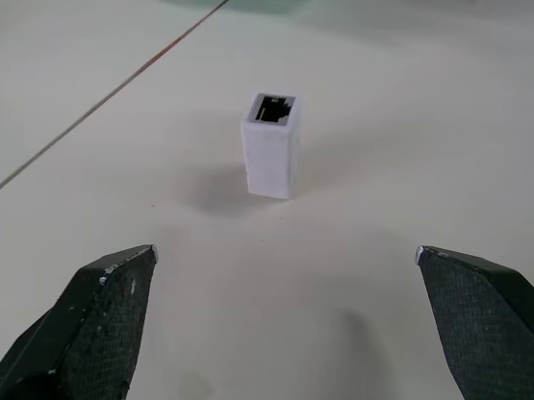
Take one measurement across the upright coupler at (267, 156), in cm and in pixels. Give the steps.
Real span ≈ 3.7 cm
Edge pixels: (264, 196), (272, 94)
Span in the image = sqrt((272 - 264)^2 + (196 - 94)^2) = 102 px
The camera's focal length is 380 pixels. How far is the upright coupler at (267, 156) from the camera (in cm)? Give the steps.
Distance = focal length * real span / span in the image = 380 * 3.7 / 102 = 13.8 cm
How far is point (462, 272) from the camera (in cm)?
8.0
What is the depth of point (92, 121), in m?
0.185
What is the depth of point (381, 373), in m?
0.106
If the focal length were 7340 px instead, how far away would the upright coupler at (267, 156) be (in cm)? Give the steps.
Distance = focal length * real span / span in the image = 7340 * 3.7 / 102 = 266.3 cm
